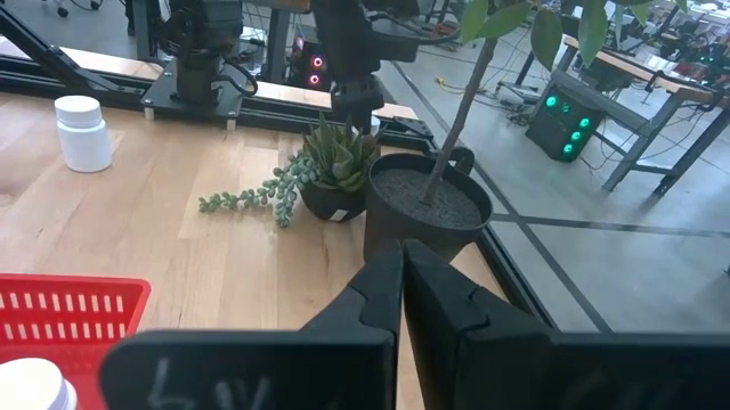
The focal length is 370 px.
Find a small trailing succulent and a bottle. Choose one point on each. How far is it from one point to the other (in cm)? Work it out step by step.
Small trailing succulent: at (335, 157), depth ≈ 37.0 cm
Bottle: at (82, 125), depth ≈ 36.5 cm
Offset in the image plane ≈ 25.4 cm
Depth offset = 37.0 - 36.5 = 0.5 cm
Straight-line distance = sqrt(offset in the image plane^2 + depth offset^2) = sqrt(25.4^2 + 0.5^2) = 25.4 cm
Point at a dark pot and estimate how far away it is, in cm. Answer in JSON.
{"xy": [389, 223], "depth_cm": 32.1}
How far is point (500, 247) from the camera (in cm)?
43.6
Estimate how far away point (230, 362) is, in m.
0.03
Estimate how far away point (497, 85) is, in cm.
417.9
